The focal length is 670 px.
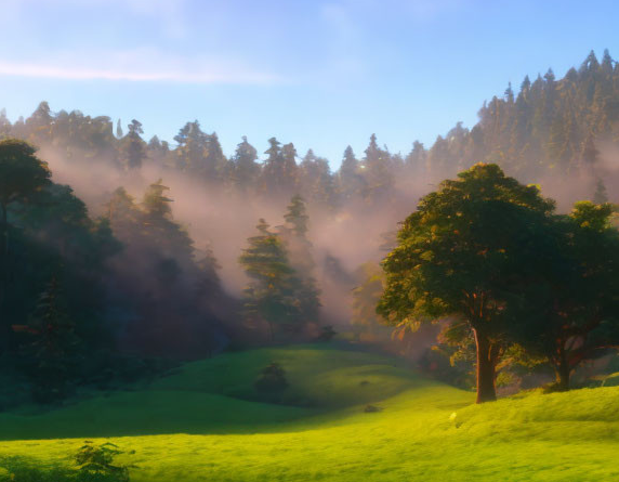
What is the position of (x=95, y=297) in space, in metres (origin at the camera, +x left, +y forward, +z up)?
(24.49, 78.59, -6.49)

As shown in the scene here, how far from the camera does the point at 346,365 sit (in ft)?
227

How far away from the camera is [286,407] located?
176 feet

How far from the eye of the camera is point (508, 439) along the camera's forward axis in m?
26.8

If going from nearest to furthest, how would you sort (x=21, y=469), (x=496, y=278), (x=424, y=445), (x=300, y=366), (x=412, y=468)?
(x=21, y=469)
(x=412, y=468)
(x=424, y=445)
(x=496, y=278)
(x=300, y=366)

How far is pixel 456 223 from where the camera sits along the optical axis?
38708 millimetres

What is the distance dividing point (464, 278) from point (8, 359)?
49.3 meters

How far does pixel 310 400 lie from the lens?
58255 millimetres

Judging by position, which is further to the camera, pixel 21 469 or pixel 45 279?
pixel 45 279

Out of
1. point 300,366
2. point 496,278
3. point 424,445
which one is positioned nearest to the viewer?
point 424,445

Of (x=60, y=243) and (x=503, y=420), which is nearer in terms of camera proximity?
(x=503, y=420)

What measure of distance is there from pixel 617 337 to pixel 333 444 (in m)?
21.0

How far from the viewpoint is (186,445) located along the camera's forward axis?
28242 mm

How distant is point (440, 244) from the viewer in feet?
127

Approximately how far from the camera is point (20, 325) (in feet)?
202

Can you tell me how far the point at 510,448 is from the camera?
23.6 m

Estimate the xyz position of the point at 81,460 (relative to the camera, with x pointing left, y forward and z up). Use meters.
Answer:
(6.15, 18.49, -5.95)

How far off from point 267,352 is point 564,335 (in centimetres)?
4271

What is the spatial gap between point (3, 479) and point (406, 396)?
4007 cm

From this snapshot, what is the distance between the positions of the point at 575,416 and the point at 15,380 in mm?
50932

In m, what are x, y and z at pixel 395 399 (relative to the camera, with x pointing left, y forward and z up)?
(-6.73, 51.94, -12.32)

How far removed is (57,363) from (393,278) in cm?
3421

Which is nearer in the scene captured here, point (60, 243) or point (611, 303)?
point (611, 303)
